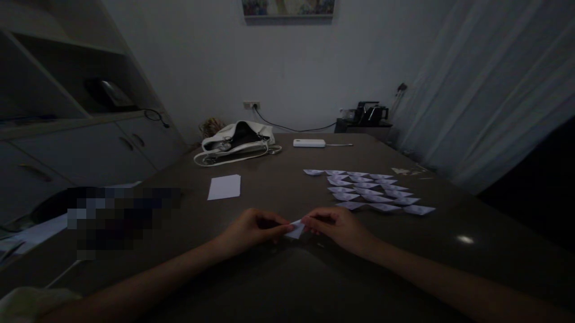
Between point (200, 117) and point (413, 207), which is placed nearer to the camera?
point (413, 207)

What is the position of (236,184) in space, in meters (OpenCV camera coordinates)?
(-0.150, 0.080, 0.401)

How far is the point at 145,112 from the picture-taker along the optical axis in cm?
96.4

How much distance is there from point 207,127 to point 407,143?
5.925 feet

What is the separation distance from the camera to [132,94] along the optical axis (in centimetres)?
92.0

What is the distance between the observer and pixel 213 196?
14.09 inches

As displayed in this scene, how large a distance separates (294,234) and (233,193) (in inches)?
8.16

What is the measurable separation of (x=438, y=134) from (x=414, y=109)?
373 mm

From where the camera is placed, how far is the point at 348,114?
129.7 cm

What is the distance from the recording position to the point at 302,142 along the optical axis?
670mm

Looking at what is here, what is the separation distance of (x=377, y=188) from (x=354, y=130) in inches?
40.83

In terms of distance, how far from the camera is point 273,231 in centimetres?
22.1

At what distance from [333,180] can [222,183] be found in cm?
31.2

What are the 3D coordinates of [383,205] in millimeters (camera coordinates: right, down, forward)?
(202, 124, 313)

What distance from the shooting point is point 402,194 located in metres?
0.34

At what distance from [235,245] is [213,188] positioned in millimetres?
235

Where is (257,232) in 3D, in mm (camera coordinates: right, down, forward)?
(-50, 139, 213)

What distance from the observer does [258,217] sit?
22.9 centimetres

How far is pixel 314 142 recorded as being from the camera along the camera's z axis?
66.6 cm
